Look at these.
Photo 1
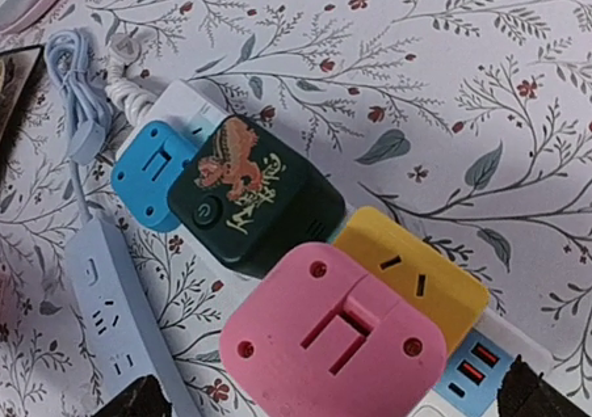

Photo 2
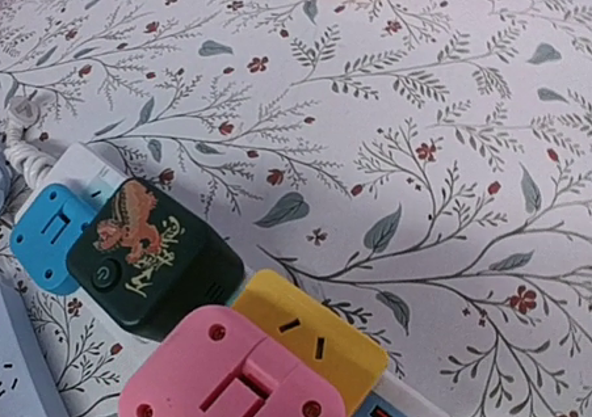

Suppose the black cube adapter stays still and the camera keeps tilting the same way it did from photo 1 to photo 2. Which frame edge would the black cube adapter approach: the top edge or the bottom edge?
The bottom edge.

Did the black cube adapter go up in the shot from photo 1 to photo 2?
No.

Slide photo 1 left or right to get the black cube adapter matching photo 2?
Left.

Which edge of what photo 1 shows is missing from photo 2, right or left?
Left.

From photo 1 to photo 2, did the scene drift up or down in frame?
Down.

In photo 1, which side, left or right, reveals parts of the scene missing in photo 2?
Left.

